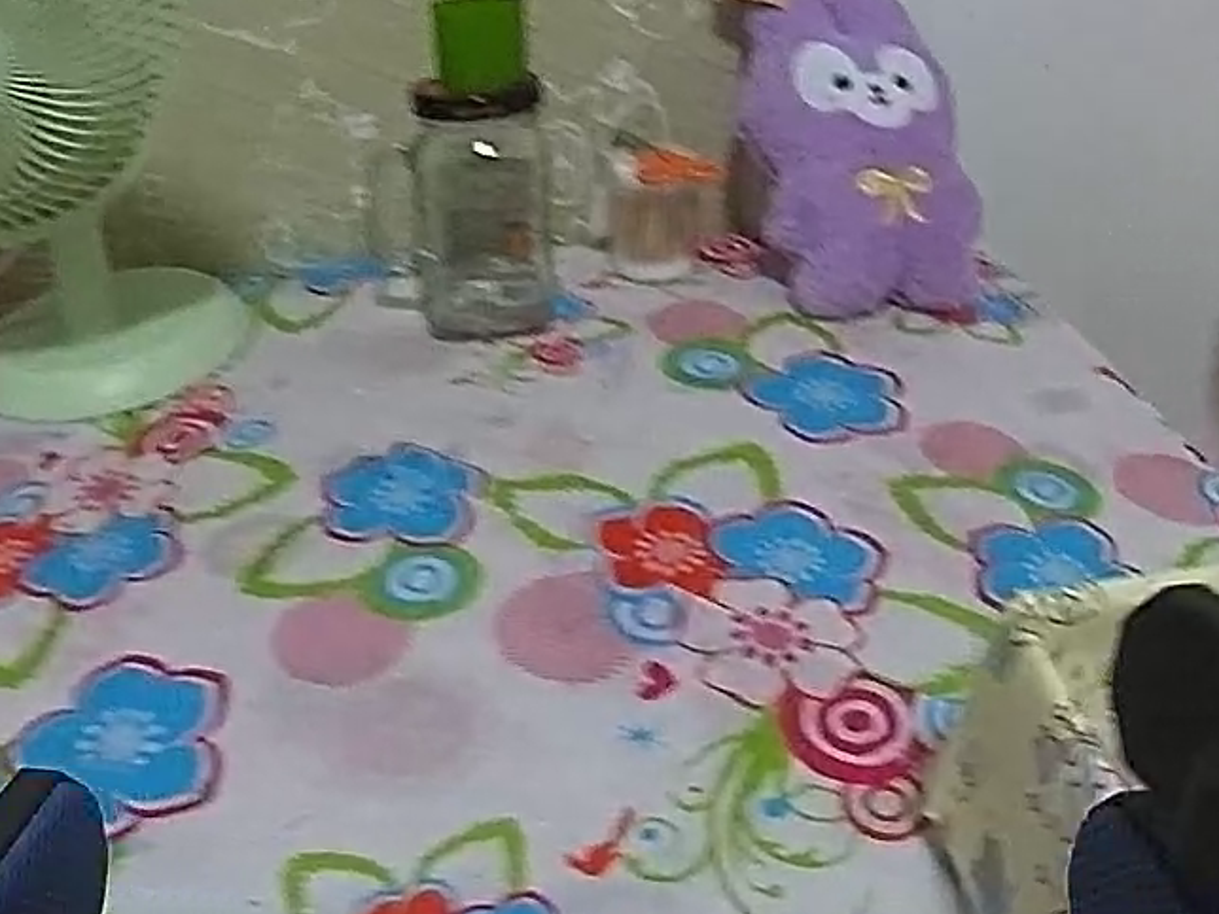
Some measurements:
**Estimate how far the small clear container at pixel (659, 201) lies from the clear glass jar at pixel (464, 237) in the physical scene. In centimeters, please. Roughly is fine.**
Looks like 13 cm.

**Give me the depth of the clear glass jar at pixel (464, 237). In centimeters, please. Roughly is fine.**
The clear glass jar at pixel (464, 237) sits about 62 cm away.

